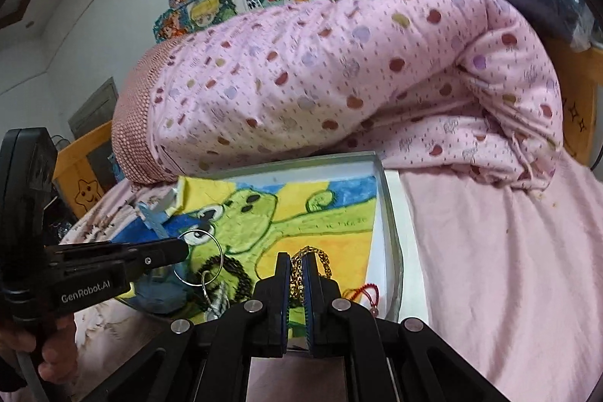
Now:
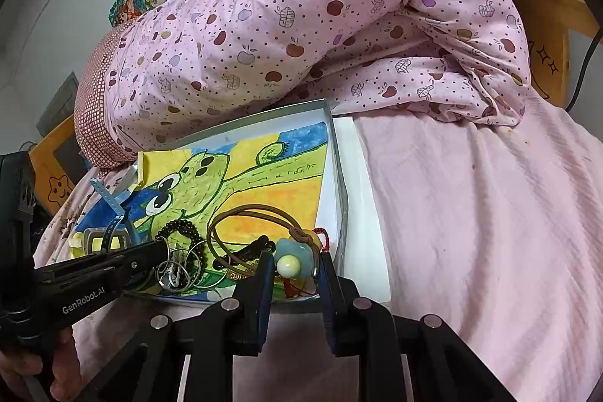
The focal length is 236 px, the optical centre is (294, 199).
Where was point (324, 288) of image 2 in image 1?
on the gripper
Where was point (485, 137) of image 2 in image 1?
[518, 200]
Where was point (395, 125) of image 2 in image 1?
[439, 184]
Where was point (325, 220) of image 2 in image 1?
[375, 276]
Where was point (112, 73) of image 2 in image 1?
[159, 90]
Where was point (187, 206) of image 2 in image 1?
[232, 243]
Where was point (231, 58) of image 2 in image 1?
[291, 101]
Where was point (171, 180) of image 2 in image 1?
[213, 211]
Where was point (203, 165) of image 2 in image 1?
[249, 202]
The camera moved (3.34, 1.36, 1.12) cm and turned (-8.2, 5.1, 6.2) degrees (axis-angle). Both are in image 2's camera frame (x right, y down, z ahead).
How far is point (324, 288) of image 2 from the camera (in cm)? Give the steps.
Match in image 1: it moves with the camera, so can't triangulate
Depth by eye ~ 9.7 cm
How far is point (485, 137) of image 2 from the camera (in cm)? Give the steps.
Match in image 1: (518, 200)
Lens distortion: too large to triangulate
Depth by eye ~ 18.0 cm
